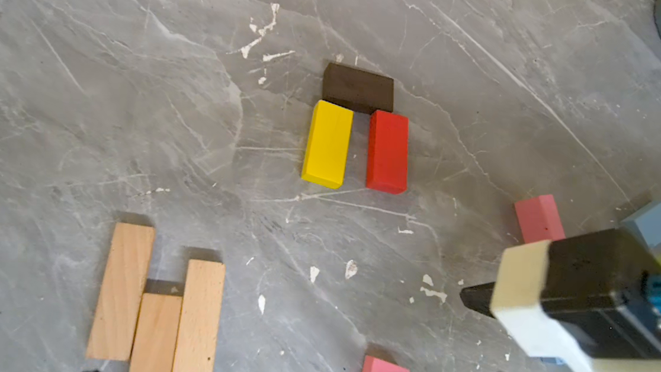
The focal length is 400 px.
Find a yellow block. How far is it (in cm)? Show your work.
Location: (326, 143)
Endpoints: (321, 185), (336, 105)
Size in the image = √((336 − 321)² + (185 − 105)²) = 81 px
True size ≈ 6.4 cm
Distance = focal length × true size ÷ size in the image = 400 × 6.4 ÷ 81 = 31.6 cm
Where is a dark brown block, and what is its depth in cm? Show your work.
Location: (357, 88)
Endpoints: (322, 81), (394, 99)
Size in the image = √((394 − 322)² + (99 − 81)²) = 74 px
True size ≈ 6.4 cm
Distance = focal length × true size ÷ size in the image = 400 × 6.4 ÷ 74 = 34.6 cm
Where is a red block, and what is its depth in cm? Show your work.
Location: (385, 151)
Endpoints: (386, 192), (390, 113)
Size in the image = √((390 − 386)² + (192 − 113)²) = 79 px
True size ≈ 6.3 cm
Distance = focal length × true size ÷ size in the image = 400 × 6.3 ÷ 79 = 31.9 cm
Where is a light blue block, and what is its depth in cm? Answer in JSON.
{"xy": [652, 220], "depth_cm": 37.9}
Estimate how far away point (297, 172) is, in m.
0.311
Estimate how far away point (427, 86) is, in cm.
36.9
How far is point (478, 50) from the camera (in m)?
0.399
